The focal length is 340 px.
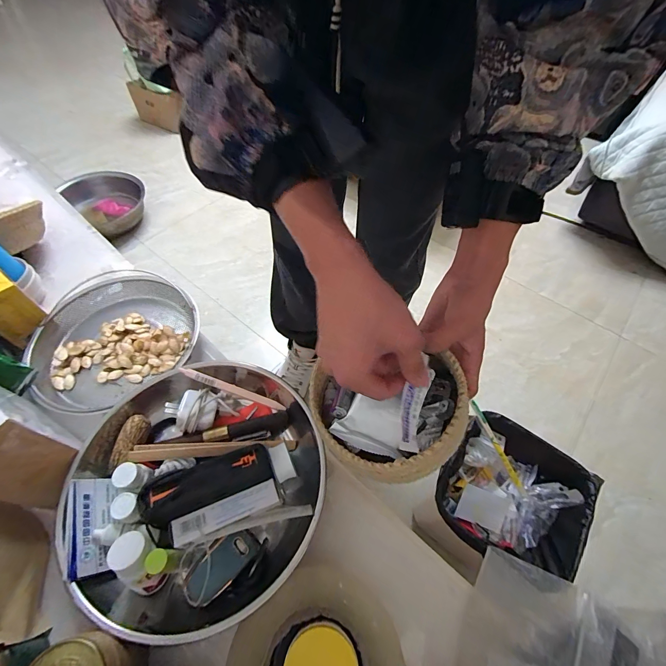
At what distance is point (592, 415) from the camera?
0.94m

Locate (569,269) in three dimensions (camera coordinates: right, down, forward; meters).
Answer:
(0.917, -0.246, 1.301)

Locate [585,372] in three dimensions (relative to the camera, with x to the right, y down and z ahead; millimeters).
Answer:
(765, 121, 1018)

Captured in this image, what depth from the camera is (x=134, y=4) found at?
0.687ft

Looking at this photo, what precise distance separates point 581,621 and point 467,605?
9.2 cm

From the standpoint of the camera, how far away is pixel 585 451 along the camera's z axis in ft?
2.92

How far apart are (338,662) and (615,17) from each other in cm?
51.9

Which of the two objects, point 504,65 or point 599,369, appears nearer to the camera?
point 504,65

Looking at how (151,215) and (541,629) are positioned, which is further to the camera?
(151,215)

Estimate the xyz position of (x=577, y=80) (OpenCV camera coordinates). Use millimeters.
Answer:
(186, -192, 256)

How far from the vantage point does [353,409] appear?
1.081ft

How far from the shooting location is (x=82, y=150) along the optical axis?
155.0cm

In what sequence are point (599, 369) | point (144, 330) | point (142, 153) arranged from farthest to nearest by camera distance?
point (142, 153) > point (599, 369) > point (144, 330)

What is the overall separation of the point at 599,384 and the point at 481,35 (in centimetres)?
106.2

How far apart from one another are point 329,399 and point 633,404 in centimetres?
103.9

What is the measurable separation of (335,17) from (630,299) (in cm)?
139.0

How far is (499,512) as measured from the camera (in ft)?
2.02

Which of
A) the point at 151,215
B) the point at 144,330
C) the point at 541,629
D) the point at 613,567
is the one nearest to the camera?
the point at 541,629

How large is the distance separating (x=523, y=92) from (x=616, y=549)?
1.02 metres

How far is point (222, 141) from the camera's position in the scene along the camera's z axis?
0.23 meters

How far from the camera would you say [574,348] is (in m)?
1.07

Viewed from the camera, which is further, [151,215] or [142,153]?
[142,153]

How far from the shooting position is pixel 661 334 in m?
1.13
